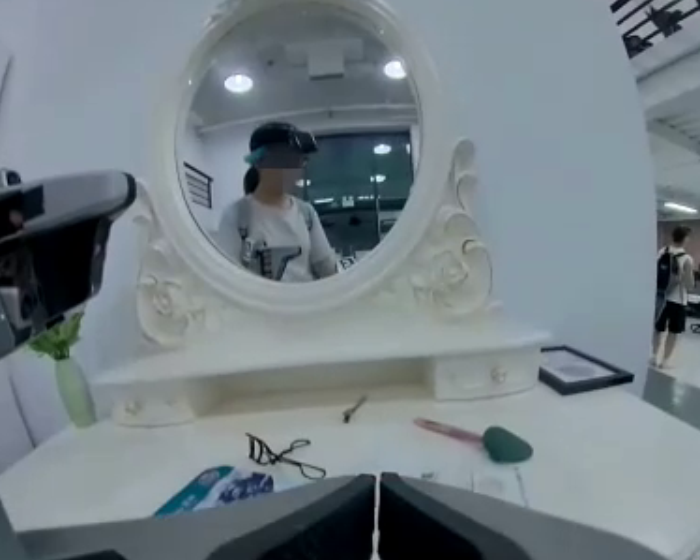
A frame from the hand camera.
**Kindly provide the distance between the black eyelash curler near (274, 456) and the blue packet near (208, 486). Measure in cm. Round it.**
Around 8 cm.

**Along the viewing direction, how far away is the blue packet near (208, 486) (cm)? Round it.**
Around 23 cm.

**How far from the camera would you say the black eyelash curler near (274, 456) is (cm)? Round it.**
Around 26 cm.

